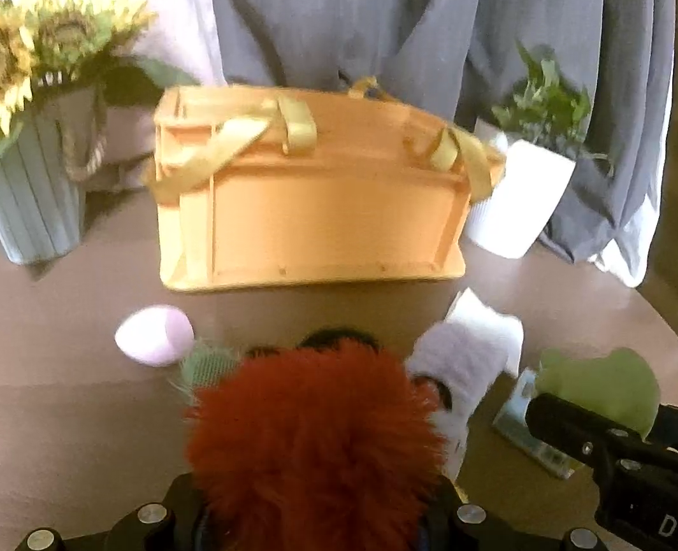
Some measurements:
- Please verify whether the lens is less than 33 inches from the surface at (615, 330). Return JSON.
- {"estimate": true}
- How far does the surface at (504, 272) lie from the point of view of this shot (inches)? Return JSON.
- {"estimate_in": 17.7}
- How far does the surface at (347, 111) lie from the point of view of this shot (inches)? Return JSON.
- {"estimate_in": 16.7}
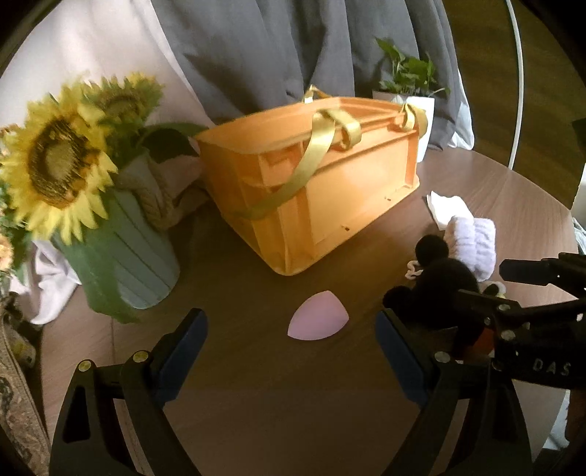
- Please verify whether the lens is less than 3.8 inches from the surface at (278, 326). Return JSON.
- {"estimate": false}
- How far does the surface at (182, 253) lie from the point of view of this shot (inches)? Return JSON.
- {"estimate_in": 12.1}
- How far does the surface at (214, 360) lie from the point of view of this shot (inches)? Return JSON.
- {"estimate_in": 7.2}
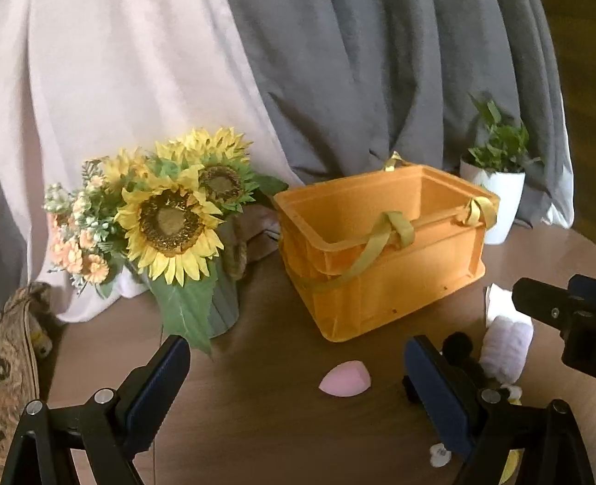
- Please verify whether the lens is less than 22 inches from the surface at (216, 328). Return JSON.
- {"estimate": true}
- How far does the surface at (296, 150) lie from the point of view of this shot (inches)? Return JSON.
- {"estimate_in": 20.5}
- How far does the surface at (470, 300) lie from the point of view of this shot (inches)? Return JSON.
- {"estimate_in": 14.1}
